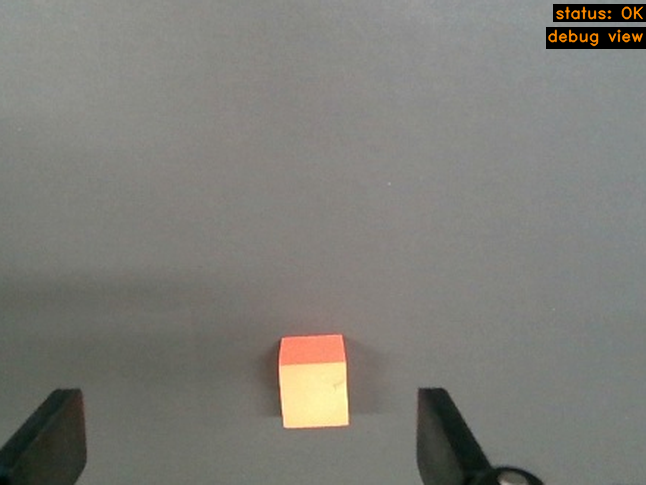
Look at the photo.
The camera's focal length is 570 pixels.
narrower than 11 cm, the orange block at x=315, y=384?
yes
